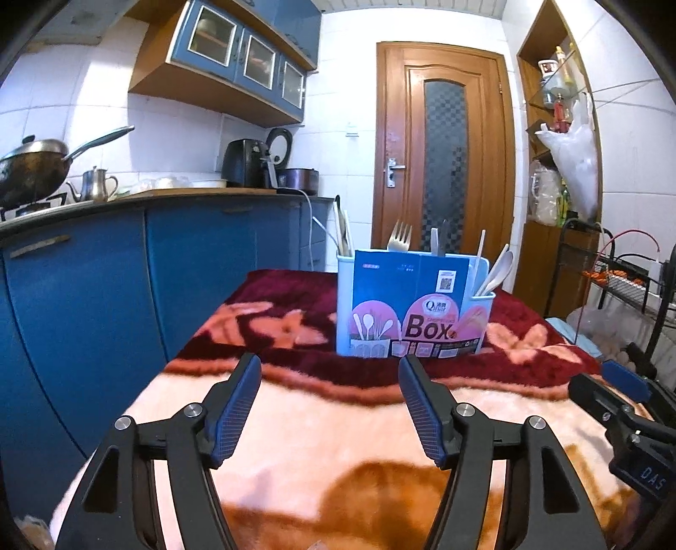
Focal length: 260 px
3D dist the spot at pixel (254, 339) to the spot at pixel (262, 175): 105.8 cm
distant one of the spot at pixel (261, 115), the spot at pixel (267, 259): the spot at pixel (261, 115)
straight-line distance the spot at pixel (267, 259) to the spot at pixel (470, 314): 90.7 cm
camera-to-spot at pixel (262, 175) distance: 115.5 cm
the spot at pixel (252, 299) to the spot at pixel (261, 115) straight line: 139.4 cm
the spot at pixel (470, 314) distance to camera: 26.2 cm
